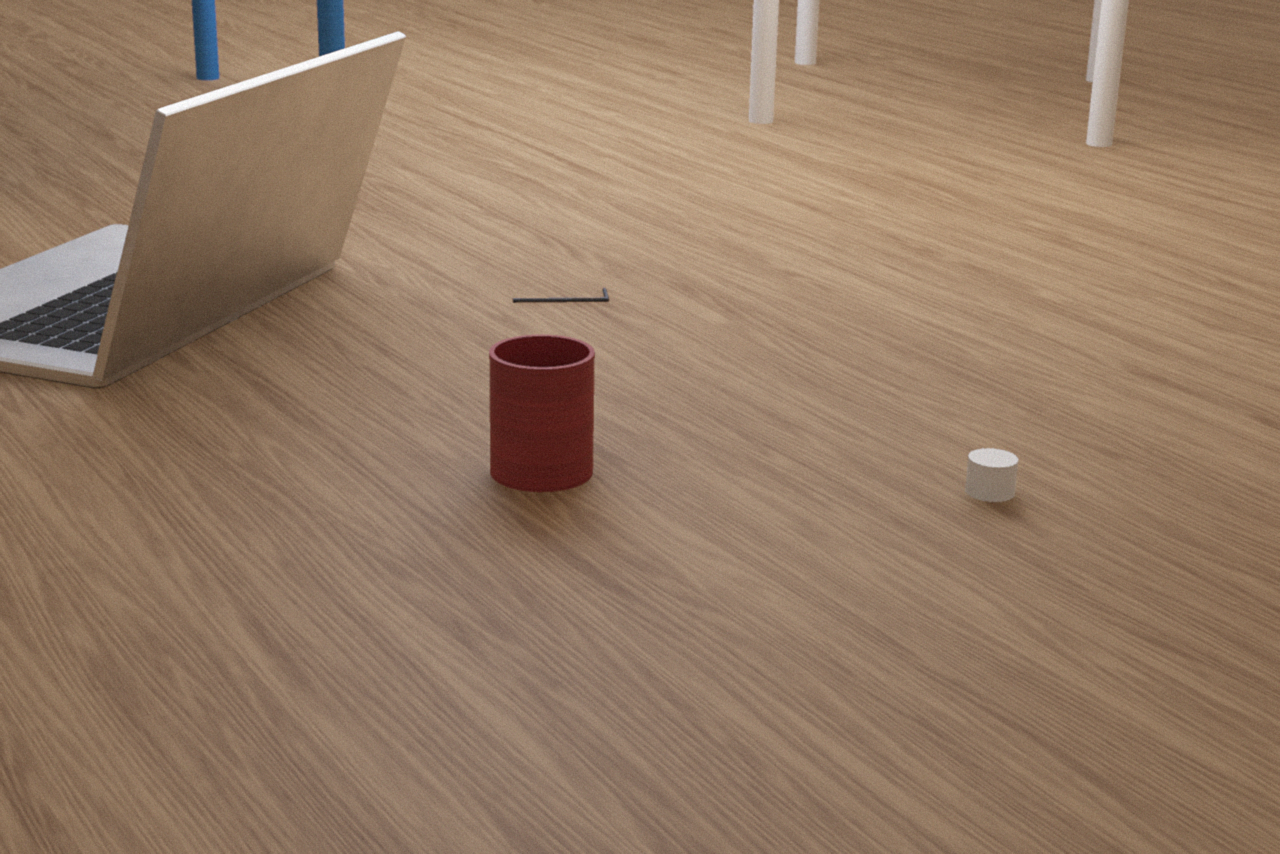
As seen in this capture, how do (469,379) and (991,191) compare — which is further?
(991,191)

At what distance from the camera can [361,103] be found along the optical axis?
148.8 centimetres

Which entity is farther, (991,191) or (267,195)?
(991,191)

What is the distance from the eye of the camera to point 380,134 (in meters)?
2.07

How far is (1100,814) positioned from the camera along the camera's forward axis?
0.84 meters

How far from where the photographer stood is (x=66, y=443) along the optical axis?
4.007 feet

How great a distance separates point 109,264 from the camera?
155.2cm

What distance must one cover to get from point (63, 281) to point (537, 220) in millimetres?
446

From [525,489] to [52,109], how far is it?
1.22 meters

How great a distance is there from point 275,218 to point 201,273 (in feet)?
0.31

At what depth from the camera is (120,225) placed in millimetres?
1662

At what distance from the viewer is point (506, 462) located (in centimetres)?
116.5

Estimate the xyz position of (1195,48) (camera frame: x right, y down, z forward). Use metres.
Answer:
(0.789, -0.538, 2.689)

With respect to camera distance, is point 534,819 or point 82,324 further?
point 82,324

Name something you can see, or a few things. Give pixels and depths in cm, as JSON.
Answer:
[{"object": "hex key", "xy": [564, 299], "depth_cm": 152.1}, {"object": "cap", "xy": [991, 475], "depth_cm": 115.9}]

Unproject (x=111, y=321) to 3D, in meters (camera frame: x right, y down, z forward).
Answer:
(-0.360, -0.072, 1.288)

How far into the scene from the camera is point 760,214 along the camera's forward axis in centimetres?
179.0

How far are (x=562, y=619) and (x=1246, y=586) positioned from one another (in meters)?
0.39
